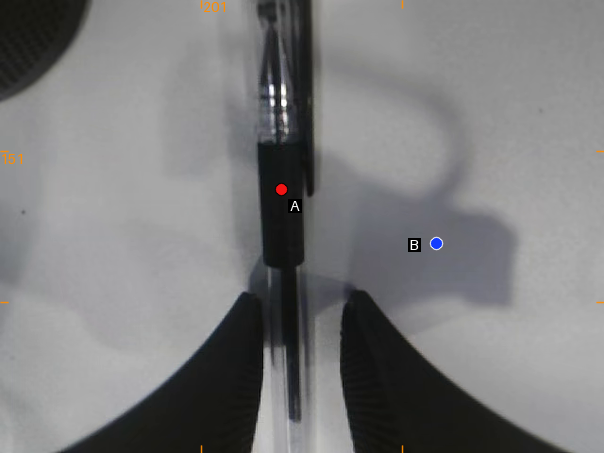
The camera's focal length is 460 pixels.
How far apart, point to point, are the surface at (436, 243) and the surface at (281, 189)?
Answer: about 4.1 cm
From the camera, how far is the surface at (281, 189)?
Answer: about 10.4 cm
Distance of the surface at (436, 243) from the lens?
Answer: about 11.4 cm
